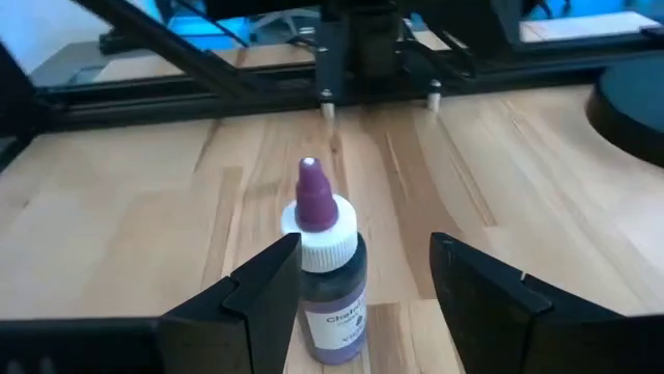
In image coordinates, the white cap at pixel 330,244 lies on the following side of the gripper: left.
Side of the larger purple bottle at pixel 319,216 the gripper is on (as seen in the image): right
